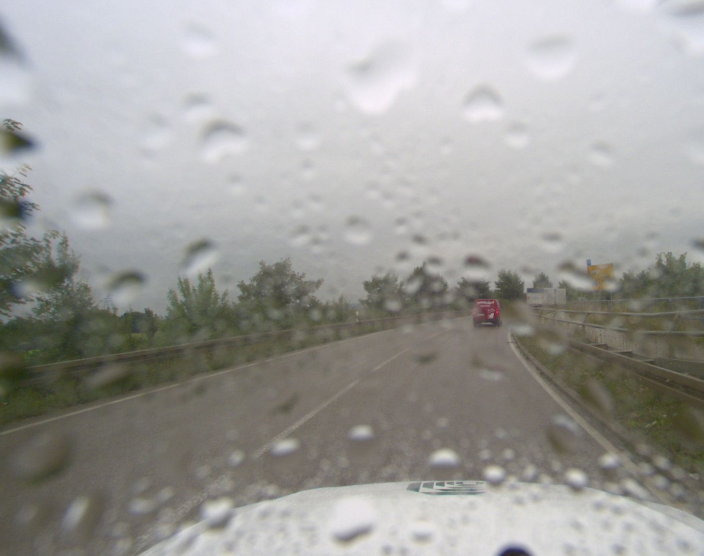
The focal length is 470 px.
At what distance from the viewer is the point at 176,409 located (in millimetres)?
7671

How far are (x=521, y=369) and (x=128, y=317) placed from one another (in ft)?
52.3

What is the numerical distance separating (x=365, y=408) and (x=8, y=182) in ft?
30.2

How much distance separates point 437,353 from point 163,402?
8.72 meters

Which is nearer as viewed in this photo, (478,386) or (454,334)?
(478,386)

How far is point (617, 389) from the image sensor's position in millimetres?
6106

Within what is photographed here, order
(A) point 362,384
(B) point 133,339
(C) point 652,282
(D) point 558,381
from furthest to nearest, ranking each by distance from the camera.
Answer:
(C) point 652,282 → (B) point 133,339 → (A) point 362,384 → (D) point 558,381

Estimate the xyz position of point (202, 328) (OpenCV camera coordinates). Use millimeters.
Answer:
(-6225, 2214, 21880)

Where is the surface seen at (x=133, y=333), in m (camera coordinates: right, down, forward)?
(-8.44, 2.25, 20.63)

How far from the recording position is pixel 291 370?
11.8m

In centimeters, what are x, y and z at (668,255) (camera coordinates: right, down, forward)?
(2355, -176, 3131)

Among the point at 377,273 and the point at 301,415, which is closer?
the point at 301,415

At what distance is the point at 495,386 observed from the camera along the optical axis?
27.5ft

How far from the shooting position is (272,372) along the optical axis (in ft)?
38.5

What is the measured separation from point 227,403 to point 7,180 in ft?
23.5

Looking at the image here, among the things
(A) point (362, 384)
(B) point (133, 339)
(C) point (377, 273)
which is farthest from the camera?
(C) point (377, 273)

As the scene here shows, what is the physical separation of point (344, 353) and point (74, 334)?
27.1 ft

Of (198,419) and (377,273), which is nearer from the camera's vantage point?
(198,419)

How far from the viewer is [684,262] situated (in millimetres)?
29131

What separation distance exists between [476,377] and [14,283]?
9828 millimetres

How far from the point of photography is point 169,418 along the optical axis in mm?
7051

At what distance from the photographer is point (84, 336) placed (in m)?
16.7

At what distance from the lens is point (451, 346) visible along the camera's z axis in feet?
55.5
